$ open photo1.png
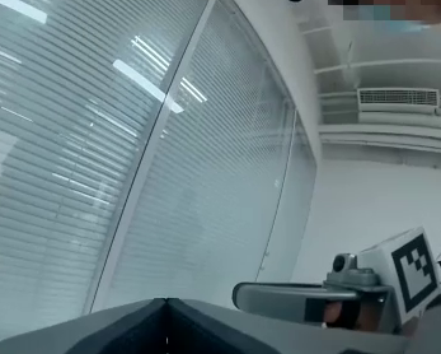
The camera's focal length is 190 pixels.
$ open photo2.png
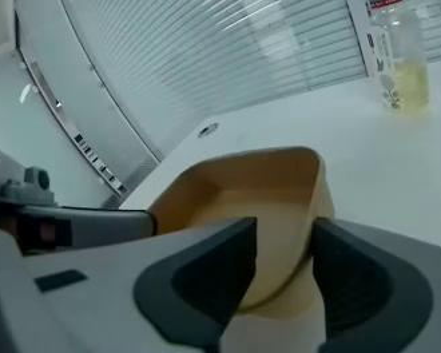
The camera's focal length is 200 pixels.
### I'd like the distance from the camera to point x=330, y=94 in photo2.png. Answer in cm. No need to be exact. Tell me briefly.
The scene depth at point x=330, y=94 in photo2.png is 33 centimetres.

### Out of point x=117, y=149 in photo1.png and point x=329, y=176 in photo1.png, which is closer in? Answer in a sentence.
Weighing point x=117, y=149 in photo1.png against point x=329, y=176 in photo1.png for camera distance, the nearer is point x=117, y=149 in photo1.png.

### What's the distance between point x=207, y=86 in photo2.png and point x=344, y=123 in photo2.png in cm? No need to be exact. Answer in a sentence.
The 3D distance between point x=207, y=86 in photo2.png and point x=344, y=123 in photo2.png comes to 46 centimetres.

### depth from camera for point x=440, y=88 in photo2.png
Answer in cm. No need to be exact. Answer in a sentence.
Along the camera's viewing axis, point x=440, y=88 in photo2.png is 16 centimetres out.

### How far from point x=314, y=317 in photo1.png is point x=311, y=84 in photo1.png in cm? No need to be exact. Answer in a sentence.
From point x=311, y=84 in photo1.png to point x=314, y=317 in photo1.png it is 261 centimetres.

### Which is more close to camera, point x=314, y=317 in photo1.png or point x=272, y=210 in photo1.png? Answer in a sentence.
Comparing how far point x=314, y=317 in photo1.png and point x=272, y=210 in photo1.png are from the camera, the nearer is point x=314, y=317 in photo1.png.

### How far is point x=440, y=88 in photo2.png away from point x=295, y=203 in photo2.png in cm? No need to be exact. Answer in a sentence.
The distance of point x=440, y=88 in photo2.png from point x=295, y=203 in photo2.png is about 29 centimetres.

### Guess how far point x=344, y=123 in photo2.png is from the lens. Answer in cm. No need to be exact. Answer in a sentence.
The image puts point x=344, y=123 in photo2.png at a depth of 26 centimetres.

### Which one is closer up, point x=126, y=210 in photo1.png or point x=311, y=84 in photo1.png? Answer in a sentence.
Between point x=126, y=210 in photo1.png and point x=311, y=84 in photo1.png, the one that comes first in depth is point x=126, y=210 in photo1.png.

